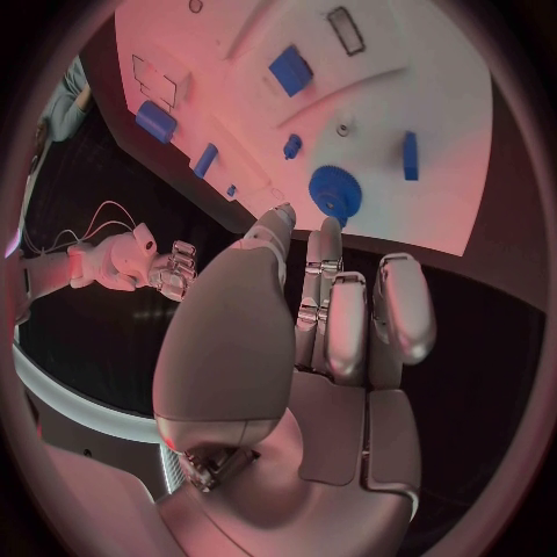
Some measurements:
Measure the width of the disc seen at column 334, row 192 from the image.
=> 6.0 centimetres
